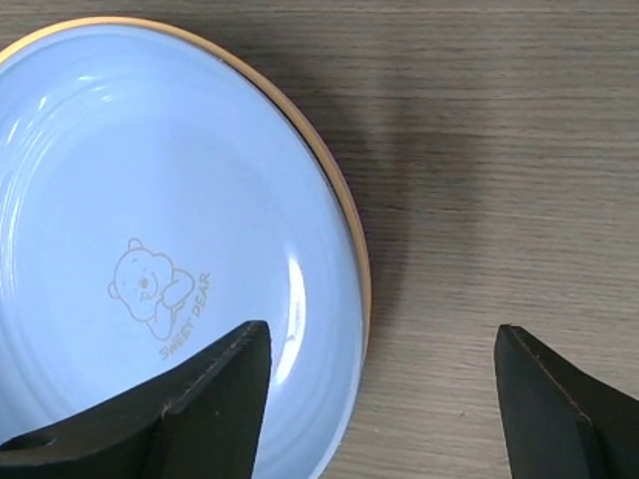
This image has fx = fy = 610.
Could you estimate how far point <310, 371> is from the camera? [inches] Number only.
9.3
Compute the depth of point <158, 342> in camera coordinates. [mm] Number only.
275
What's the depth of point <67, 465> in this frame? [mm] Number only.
63
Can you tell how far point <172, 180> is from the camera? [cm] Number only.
25.8
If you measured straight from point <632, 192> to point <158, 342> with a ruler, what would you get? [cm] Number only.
20.7
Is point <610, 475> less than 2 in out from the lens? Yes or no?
No.
